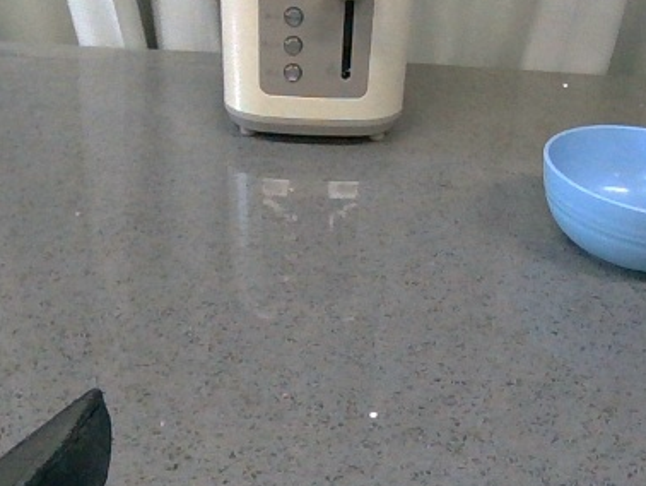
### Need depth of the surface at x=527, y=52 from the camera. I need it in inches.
30.8

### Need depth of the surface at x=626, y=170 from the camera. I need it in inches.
19.3

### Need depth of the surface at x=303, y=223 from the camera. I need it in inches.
18.2

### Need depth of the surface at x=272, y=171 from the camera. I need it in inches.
20.9

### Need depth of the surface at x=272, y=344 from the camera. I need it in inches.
13.7

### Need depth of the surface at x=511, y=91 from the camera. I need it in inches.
28.8

